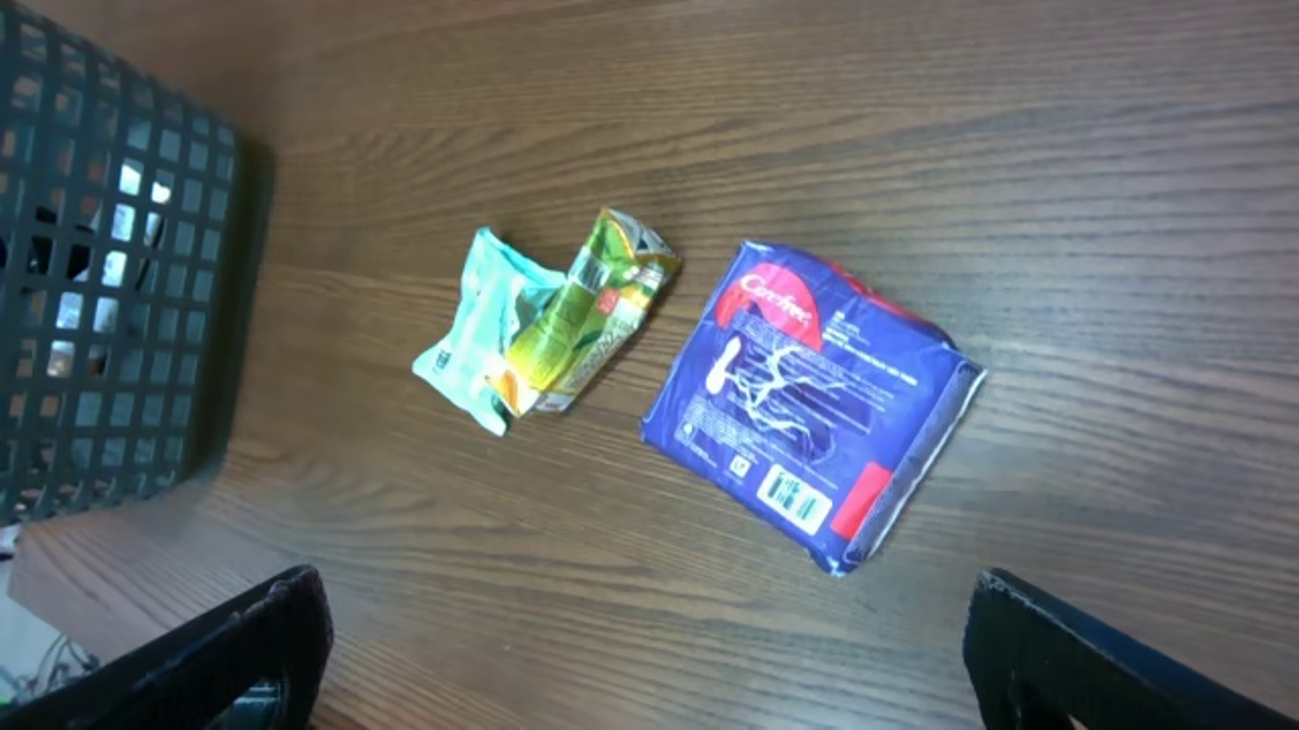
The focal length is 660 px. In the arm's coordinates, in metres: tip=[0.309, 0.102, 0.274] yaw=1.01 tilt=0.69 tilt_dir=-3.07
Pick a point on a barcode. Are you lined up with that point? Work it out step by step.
Barcode: at (786, 493)
Going straight down, the gripper lands at: (863, 488)
Gap right in the picture ≈ -0.036 m
Gap up in the picture ≈ -0.003 m
Picture right, in the arm's axes = (cos(yaw), sin(yaw)) = (cos(1.01), sin(1.01)) = (0.532, 0.847)
Picture up, in the arm's axes = (-sin(yaw), cos(yaw)) = (-0.847, 0.532)
Move = gap right × picture right + gap up × picture up = -0.036 × (0.532, 0.847) + (-0.003) × (-0.847, 0.532) = (-0.017, -0.032) m
Target = tip + move = (0.309, 0.102) + (-0.017, -0.032) = (0.292, 0.070) m
Length of the move = √((-0.017)² + (-0.032)²) = 0.036 m
Lined up (within 0.02 m)? 0.036 ≥ 0.02, so no
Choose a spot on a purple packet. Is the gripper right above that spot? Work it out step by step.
Purple packet: at (818, 392)
Going straight down, the gripper lands at: (863, 488)
Gap right in the picture ≈ -0.019 m
Gap up in the picture ≈ 0.045 m
Picture right, in the arm's axes = (cos(yaw), sin(yaw)) = (cos(1.01), sin(1.01)) = (0.532, 0.847)
Picture up, in the arm's axes = (-sin(yaw), cos(yaw)) = (-0.847, 0.532)
Move = gap right × picture right + gap up × picture up = -0.019 × (0.532, 0.847) + 0.045 × (-0.847, 0.532) = (-0.048, 0.008) m
Target = tip + move = (0.309, 0.102) + (-0.048, 0.008) = (0.261, 0.110) m
Length of the move = √((-0.048)² + 0.008²) = 0.049 m
Lined up (within 0.02 m)? 0.049 ≥ 0.02, so no
